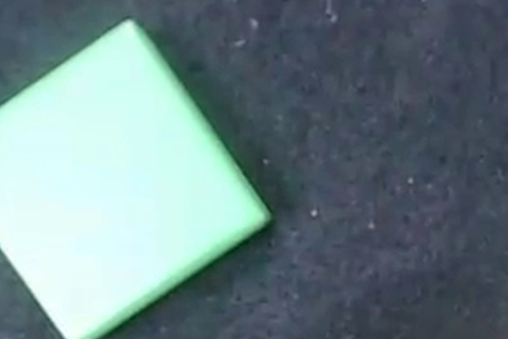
To fit around the green square, the fingers should spread 3.5cm.
The distance between the lens and the green square is 11.8cm.
